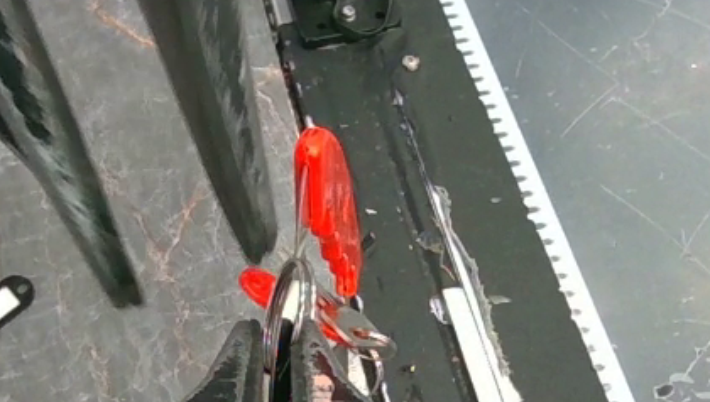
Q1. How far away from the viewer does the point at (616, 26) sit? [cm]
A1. 51.4

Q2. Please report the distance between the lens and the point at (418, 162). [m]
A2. 0.453

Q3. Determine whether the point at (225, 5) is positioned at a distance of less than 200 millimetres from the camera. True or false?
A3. true

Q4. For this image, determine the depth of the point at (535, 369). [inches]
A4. 15.5

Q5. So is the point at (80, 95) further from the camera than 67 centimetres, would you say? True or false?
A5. false

